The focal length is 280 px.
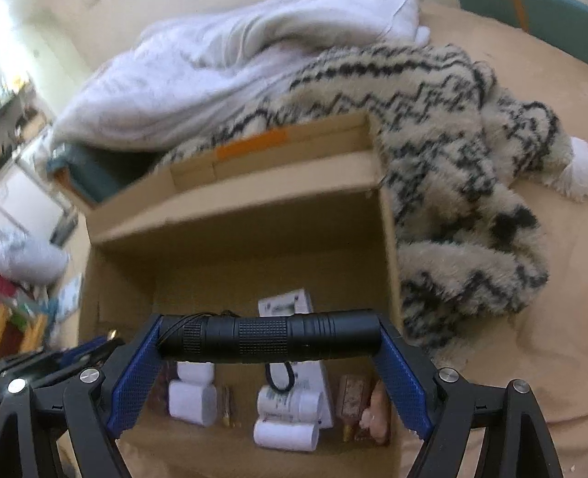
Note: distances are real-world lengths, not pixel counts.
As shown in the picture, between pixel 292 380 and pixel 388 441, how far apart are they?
3.76 inches

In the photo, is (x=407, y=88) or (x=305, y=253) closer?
(x=305, y=253)

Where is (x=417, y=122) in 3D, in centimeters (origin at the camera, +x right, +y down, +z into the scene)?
(14.6, -13.5, 28.7)

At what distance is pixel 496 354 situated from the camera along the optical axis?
0.186 m

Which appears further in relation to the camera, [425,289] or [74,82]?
[74,82]

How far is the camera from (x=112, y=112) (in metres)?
0.422

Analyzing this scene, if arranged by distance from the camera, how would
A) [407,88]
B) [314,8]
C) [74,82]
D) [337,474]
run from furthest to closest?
[74,82]
[314,8]
[407,88]
[337,474]

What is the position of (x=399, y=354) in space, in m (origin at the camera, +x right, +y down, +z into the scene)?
(0.037, 0.040, 0.087)

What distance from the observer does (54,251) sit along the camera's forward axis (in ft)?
4.790

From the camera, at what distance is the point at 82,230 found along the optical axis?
68.50 inches

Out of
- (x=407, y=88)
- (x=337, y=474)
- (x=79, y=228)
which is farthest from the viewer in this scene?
(x=79, y=228)

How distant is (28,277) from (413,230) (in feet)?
7.131

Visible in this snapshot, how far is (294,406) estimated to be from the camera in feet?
0.595

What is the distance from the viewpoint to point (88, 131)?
1.381ft

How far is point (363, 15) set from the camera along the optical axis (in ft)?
1.593

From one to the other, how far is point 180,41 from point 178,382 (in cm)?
116.2

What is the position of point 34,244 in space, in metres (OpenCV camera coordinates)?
(-1.714, 0.030, 1.284)

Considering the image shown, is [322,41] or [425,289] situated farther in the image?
[322,41]

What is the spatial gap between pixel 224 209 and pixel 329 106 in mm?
244

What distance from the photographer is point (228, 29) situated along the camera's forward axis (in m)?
0.585

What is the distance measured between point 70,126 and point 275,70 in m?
0.451

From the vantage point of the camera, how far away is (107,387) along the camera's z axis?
0.062 metres

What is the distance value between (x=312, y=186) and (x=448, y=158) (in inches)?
5.92
